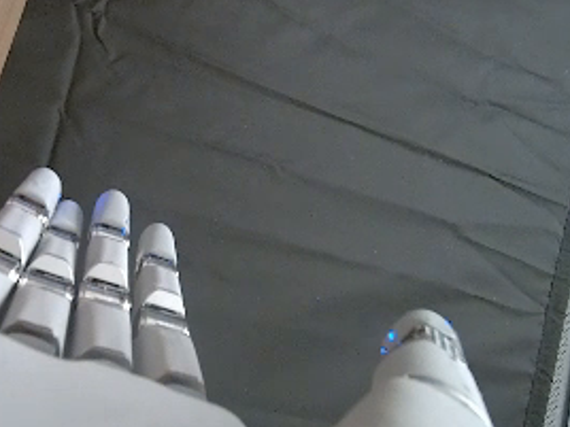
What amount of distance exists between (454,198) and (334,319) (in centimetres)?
24.2

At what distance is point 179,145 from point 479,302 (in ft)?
1.566

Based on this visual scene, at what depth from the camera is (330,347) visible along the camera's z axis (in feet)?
2.158

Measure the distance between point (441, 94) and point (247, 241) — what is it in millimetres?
351

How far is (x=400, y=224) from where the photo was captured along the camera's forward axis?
724 mm

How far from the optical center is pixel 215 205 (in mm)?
602

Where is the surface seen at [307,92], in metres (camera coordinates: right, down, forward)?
(0.021, -0.147, 0.677)

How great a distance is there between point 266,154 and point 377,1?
10.34 inches

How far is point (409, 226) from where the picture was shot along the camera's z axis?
72.9 cm

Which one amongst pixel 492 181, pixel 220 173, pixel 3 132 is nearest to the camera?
pixel 3 132

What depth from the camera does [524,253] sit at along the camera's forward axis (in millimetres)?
814

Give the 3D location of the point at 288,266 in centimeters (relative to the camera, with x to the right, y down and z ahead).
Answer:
(-0.1, 6.5, 64.0)

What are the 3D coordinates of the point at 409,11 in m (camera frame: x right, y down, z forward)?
(0.158, -0.258, 0.762)

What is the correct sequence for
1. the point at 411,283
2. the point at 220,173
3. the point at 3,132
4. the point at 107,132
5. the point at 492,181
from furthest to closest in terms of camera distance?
the point at 492,181 → the point at 411,283 → the point at 220,173 → the point at 107,132 → the point at 3,132

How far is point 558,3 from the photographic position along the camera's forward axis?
2.883 ft

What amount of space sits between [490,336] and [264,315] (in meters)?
0.345

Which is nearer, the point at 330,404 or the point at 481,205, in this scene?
the point at 330,404

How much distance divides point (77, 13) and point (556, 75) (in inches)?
27.84

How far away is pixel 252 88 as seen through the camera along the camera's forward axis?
64.1 centimetres

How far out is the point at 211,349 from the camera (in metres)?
0.582

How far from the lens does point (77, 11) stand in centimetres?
54.4

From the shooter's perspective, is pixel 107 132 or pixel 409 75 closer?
pixel 107 132

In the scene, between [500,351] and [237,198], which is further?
[500,351]
